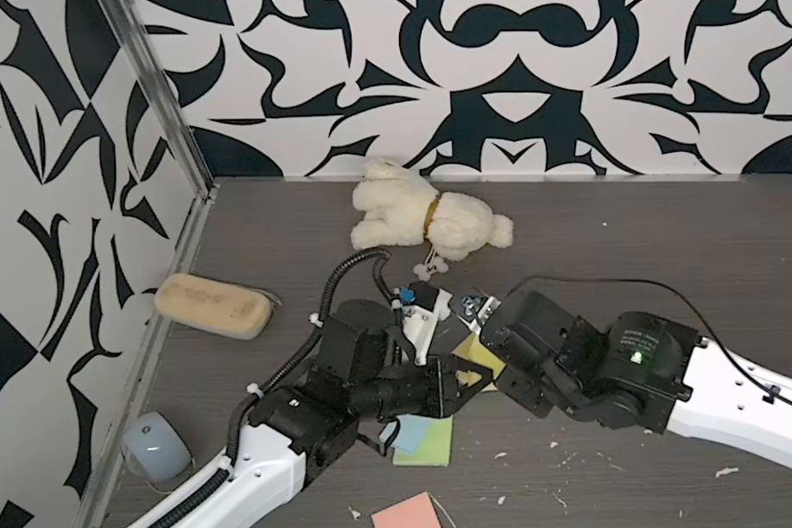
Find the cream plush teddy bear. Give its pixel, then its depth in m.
(393, 204), 1.053 m
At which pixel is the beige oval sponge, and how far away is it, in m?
(235, 309), 0.990 m
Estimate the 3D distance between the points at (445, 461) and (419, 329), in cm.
25.1
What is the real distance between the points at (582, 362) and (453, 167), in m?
0.79
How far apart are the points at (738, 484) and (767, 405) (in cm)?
49.1
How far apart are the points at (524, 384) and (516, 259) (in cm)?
48.0
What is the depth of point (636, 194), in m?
1.24
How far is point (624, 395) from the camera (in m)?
0.48
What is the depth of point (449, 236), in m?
1.03
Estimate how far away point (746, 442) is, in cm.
46.2
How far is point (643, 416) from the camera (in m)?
0.48
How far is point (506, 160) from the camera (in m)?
1.24
